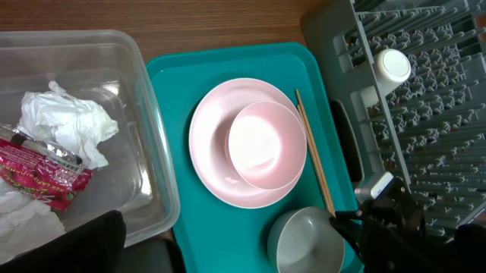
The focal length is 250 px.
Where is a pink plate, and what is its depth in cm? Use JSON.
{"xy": [244, 91], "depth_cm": 36.5}
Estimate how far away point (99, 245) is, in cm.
7.9
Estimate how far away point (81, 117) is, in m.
0.258
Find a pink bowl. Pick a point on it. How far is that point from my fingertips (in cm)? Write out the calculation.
Where the fingertips would meet: pixel (241, 224), depth ≈ 9.5 cm
Pink bowl: pixel (267, 141), depth ≈ 37.8 cm
Forward = object depth − fingertip depth = 37.8 − 9.5 = 28.3 cm
Right of the fingertips ≈ 3.7 cm
Down from the fingertips ≈ -2.7 cm
Straight-line distance = √(forward² + right² + down²) = √(28.3² + 3.7² + (-2.7)²) = 28.7 cm
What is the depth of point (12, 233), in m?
0.234
